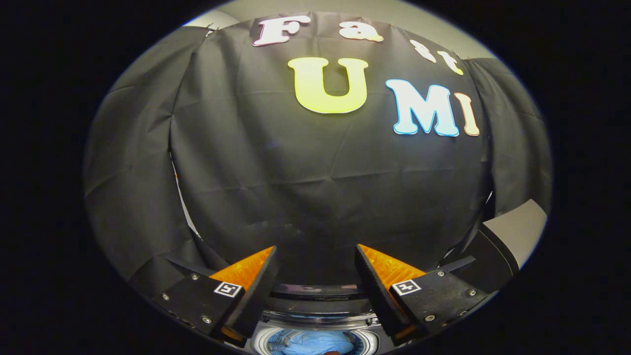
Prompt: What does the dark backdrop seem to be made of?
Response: It seems to be made of fabric.

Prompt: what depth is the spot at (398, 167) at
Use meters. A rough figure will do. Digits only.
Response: 0.61

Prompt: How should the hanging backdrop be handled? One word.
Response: Gently

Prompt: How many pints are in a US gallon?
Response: There are 8 pints in a US gallon.

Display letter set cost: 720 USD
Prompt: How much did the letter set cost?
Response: 720 USD

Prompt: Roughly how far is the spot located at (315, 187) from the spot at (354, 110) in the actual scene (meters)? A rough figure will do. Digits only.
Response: 0.38

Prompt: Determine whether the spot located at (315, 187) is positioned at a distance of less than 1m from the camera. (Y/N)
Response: Y

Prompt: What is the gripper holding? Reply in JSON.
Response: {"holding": null}

